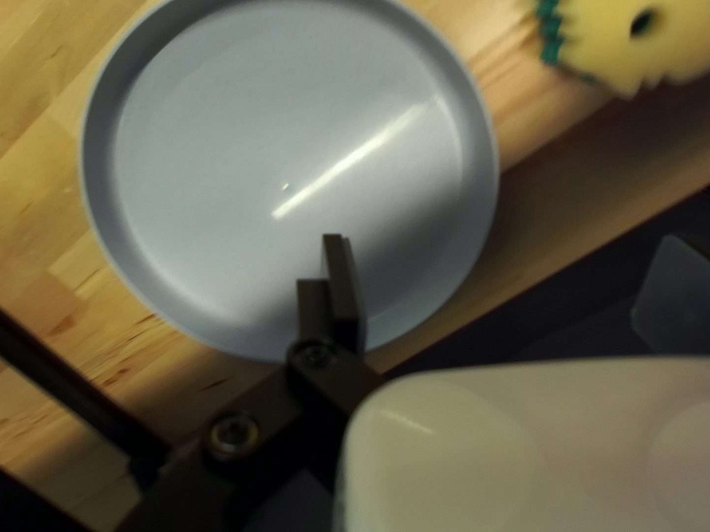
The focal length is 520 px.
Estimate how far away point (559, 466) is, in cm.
6.4
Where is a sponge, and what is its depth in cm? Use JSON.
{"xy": [653, 39], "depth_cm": 24.8}
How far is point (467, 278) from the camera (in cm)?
35.4
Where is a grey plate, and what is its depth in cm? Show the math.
Location: (258, 148)
Edge pixels: (84, 181), (498, 181)
Size in the image = 498 - 84 = 414 px
Physical size ≈ 24.8 cm
Distance from the camera = focal length * physical size / size in the image = 520 * 24.8 / 414 = 31.1 cm
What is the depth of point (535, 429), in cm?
6.9
